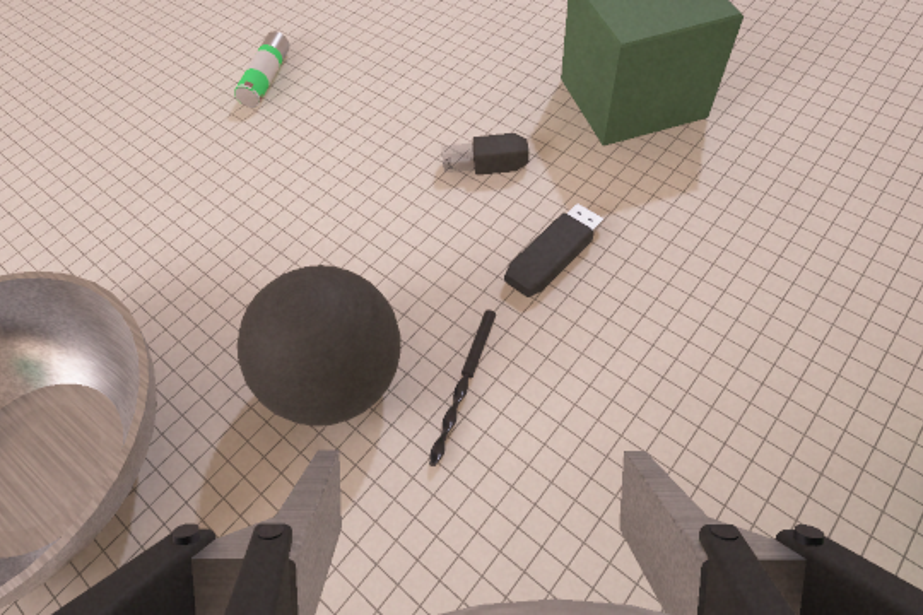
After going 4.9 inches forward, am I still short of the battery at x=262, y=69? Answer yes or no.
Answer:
Yes
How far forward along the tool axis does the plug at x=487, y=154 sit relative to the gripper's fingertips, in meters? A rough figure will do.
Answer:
The plug at x=487, y=154 is 0.15 meters ahead.
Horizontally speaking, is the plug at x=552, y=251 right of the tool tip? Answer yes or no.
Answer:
Yes
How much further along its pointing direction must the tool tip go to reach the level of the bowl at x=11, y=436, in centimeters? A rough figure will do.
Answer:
About 8 centimeters, forward only.
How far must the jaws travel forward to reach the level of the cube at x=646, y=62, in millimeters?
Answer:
The cube at x=646, y=62 is 132 millimeters ahead.
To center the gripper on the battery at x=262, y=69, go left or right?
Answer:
I'm going with left.
